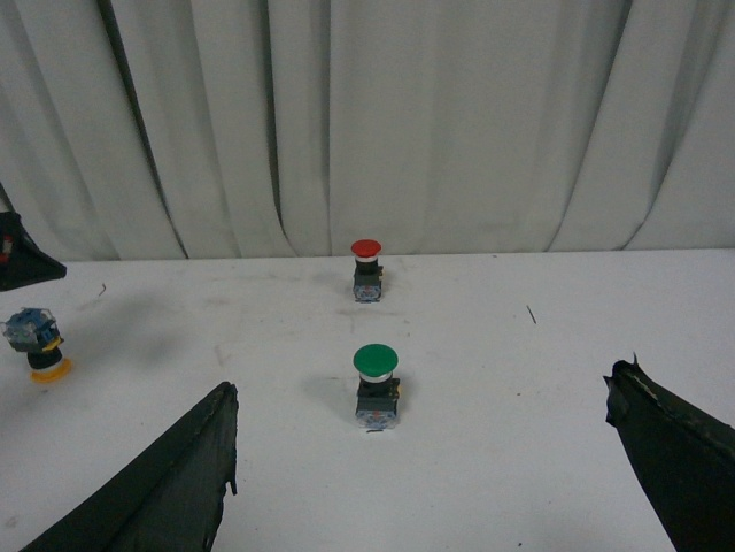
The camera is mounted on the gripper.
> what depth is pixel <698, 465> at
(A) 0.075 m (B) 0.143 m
A
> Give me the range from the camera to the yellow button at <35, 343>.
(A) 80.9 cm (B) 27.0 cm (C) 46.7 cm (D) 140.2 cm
C
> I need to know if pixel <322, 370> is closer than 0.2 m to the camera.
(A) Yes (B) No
B
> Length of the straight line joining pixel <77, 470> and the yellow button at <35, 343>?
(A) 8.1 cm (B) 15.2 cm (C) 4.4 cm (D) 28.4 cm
B
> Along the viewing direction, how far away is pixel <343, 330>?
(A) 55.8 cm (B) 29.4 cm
A
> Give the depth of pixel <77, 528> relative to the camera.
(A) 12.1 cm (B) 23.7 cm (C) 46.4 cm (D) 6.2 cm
D
